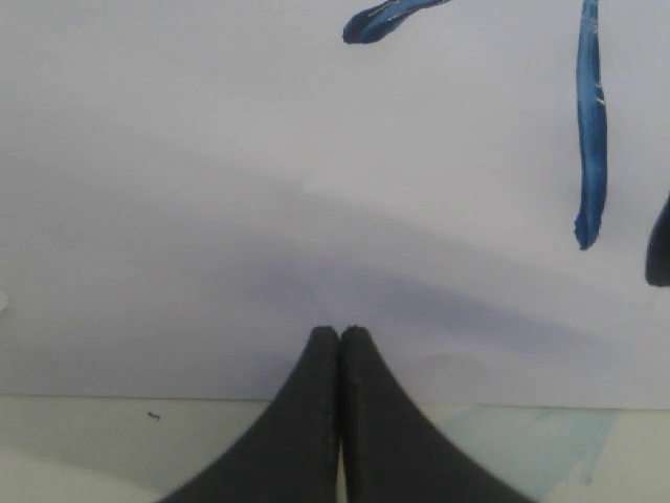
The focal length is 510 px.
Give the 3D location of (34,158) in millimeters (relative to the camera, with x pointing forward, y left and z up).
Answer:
(142, 82, 19)

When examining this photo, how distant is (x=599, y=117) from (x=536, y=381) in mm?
81

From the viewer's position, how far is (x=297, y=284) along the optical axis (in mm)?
135

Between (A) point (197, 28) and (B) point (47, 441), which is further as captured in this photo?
(A) point (197, 28)

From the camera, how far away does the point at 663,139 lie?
0.518ft

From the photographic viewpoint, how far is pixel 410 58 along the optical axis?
155 millimetres

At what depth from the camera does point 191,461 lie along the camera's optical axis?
12.1cm

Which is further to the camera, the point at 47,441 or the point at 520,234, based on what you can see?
the point at 520,234

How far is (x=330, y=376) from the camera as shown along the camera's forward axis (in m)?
0.09

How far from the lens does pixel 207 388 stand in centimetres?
12.6

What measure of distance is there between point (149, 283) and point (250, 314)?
0.092 feet

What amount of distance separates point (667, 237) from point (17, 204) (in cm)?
17.7

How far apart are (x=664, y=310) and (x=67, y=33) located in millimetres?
186

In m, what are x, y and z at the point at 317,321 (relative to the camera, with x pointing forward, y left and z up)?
(0.132, 0.004, -0.024)

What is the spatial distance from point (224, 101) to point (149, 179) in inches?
1.22

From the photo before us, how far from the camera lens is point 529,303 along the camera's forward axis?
13.9 centimetres

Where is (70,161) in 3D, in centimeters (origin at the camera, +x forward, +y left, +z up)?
(14.2, 7.2, 1.8)

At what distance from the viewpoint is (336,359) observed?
0.10 metres

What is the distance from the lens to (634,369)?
13.7 cm

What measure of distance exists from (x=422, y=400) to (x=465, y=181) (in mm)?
61
